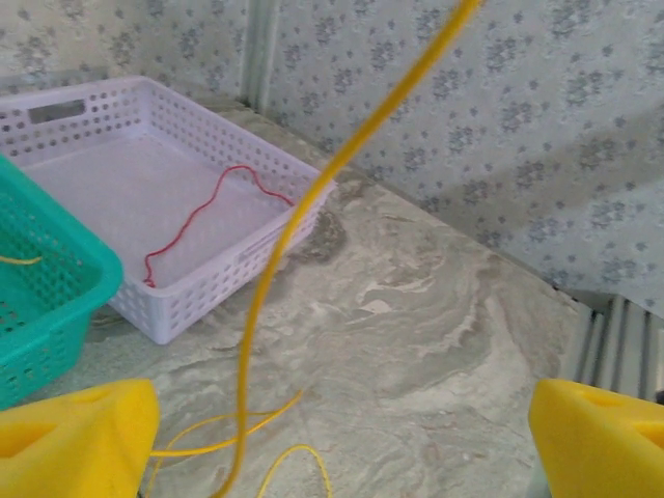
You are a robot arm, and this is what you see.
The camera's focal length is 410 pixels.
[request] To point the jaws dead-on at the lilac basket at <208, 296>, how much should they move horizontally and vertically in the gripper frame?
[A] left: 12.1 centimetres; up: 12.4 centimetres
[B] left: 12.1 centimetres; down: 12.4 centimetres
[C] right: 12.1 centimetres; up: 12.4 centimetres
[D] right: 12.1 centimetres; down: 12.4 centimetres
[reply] B
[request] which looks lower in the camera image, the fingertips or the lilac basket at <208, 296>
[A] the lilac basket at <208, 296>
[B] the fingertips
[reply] B
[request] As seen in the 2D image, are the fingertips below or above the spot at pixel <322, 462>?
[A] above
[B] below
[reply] A
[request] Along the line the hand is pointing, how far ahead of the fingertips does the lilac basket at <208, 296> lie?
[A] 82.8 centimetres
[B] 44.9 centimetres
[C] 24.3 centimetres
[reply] C
